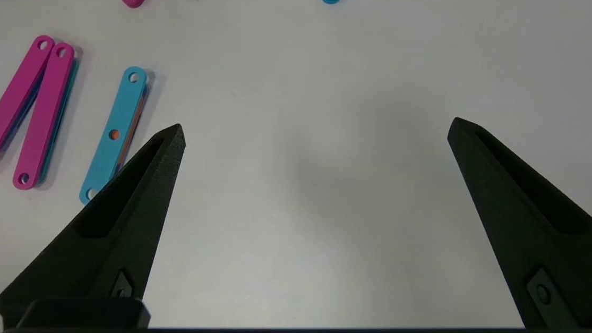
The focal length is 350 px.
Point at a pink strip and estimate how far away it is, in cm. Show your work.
Position in the image: (55, 79)
Opposite edges: (22, 189), (66, 43)
Size in pixels = sqrt((66 - 22)^2 + (189 - 43)^2) = 152 px
True size: about 12.8 cm
Depth = focal length * true size / size in pixels = 350 * 12.8 / 152 = 29.5 cm
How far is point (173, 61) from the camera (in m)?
0.301
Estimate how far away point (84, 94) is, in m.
0.302
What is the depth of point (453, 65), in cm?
28.0
